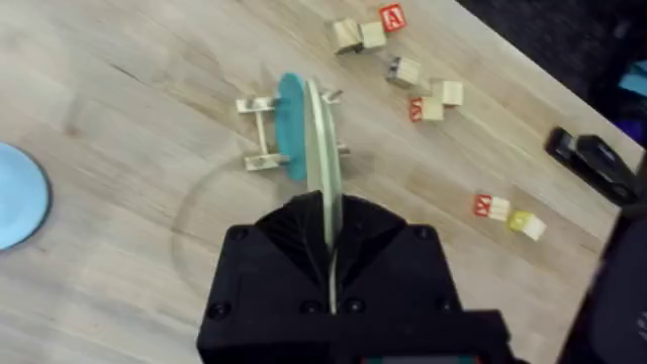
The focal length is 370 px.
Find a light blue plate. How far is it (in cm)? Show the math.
Position in the image: (15, 197)
Edges: (26, 152), (26, 240)
Size in the image = 240 - 152 = 88 px
True size: about 9.1 cm
Distance = focal length * true size / size in the image = 370 * 9.1 / 88 = 38.3 cm
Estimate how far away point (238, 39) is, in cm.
44.3
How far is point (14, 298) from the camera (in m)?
0.390
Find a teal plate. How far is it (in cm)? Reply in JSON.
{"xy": [291, 127], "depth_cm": 40.1}
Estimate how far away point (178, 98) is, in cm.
42.6
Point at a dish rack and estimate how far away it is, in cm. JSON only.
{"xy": [262, 131], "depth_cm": 44.3}
